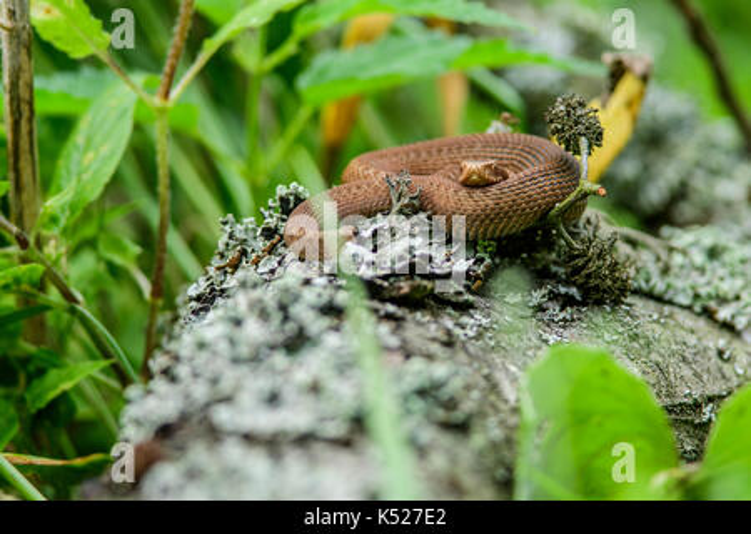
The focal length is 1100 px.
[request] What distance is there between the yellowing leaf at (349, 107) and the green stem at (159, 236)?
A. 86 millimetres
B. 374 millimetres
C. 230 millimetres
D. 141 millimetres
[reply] C. 230 millimetres
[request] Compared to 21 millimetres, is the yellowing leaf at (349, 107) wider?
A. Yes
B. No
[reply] A. Yes
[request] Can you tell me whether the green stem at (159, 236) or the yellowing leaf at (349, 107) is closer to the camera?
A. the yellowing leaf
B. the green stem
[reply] B. the green stem
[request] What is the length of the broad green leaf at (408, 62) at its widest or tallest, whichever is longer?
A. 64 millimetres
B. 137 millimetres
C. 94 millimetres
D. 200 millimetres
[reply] B. 137 millimetres
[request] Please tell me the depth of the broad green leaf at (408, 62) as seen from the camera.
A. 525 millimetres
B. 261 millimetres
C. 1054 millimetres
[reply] A. 525 millimetres
